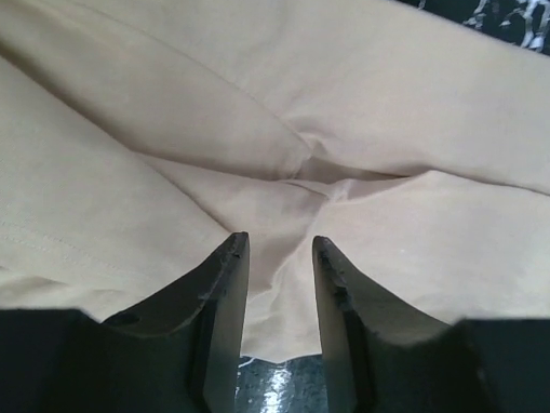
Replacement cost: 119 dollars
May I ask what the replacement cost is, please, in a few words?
119 dollars
Need the closer of the surface at x=268, y=346 and the surface at x=161, y=245 to the camera.
The surface at x=161, y=245 is nearer.
Guess how far the surface at x=506, y=108 is from the lens.
Approximately 28 centimetres.
what is distance of the surface at x=81, y=158 to the camera
I'd say 18 centimetres.
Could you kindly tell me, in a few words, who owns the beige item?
I can't tell from the photo.
What's the range from the camera to the puckered cloth at x=425, y=124?
Approximately 26 centimetres.
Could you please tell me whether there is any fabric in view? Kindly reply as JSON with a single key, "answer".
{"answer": "yes"}
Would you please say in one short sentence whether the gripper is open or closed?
The gripper is open.
